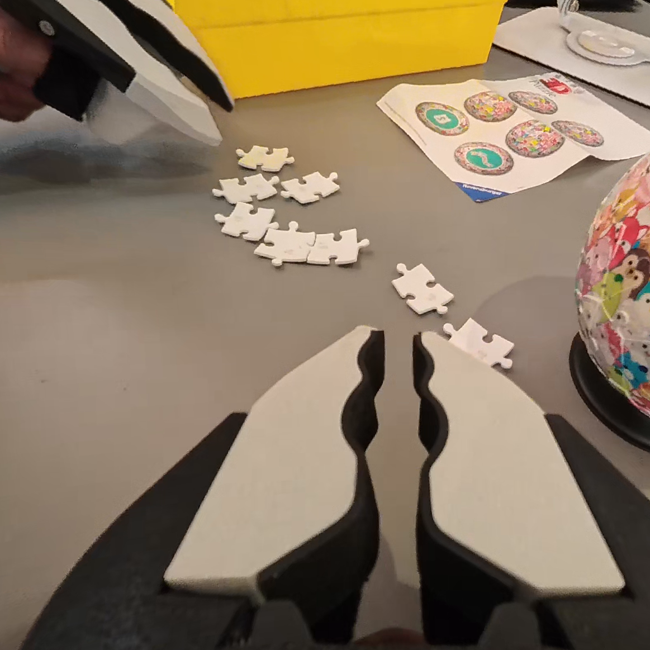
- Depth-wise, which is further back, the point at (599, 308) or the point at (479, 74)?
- the point at (479, 74)
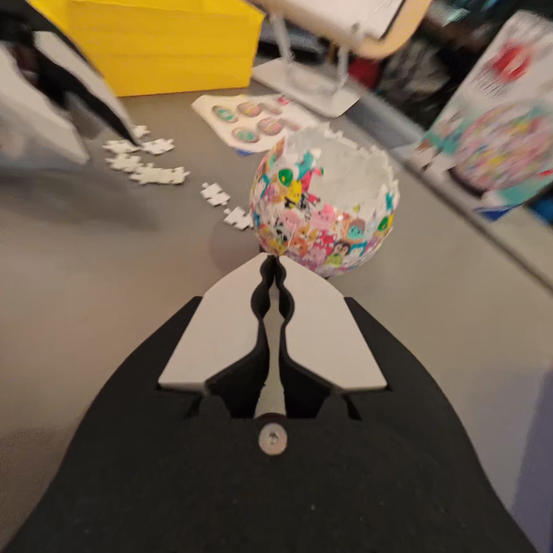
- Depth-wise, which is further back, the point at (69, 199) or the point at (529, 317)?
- the point at (529, 317)
